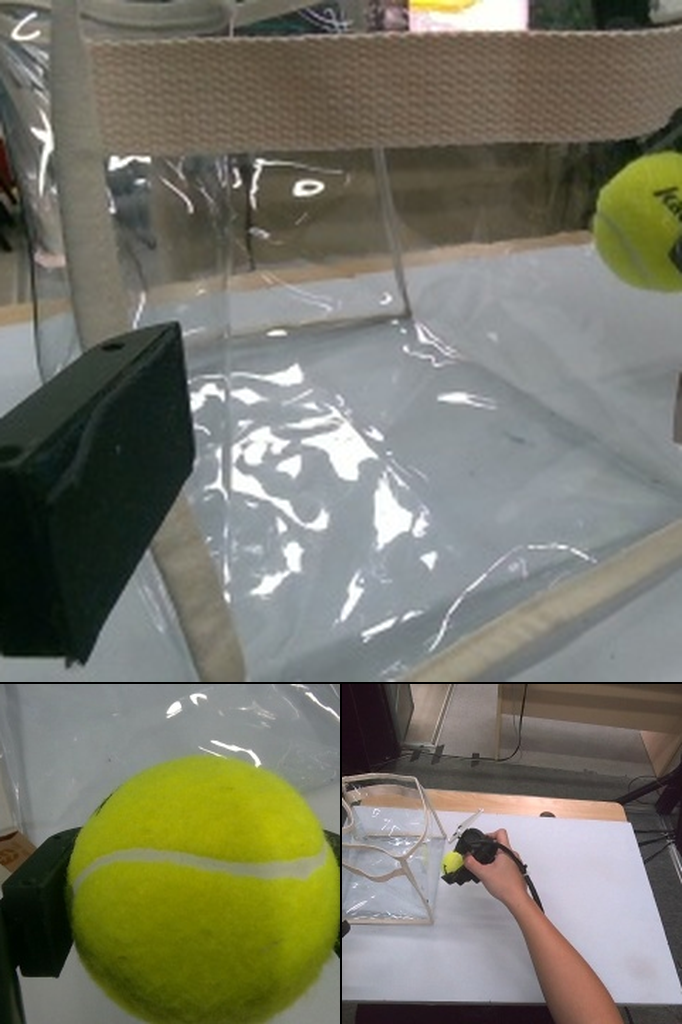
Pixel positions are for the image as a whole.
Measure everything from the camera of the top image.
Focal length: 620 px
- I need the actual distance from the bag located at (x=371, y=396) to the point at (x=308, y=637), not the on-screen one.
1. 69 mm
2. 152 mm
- 2
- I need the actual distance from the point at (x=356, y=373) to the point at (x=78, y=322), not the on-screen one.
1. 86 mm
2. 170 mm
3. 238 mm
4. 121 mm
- 3
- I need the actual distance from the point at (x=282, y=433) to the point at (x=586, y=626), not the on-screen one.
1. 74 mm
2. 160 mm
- 2
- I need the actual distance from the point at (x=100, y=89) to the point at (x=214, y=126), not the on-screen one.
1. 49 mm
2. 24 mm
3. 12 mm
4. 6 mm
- 2
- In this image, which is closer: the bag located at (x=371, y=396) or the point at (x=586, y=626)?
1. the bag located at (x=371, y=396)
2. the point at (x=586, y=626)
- 2
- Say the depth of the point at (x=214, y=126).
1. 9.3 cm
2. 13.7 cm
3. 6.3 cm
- 2
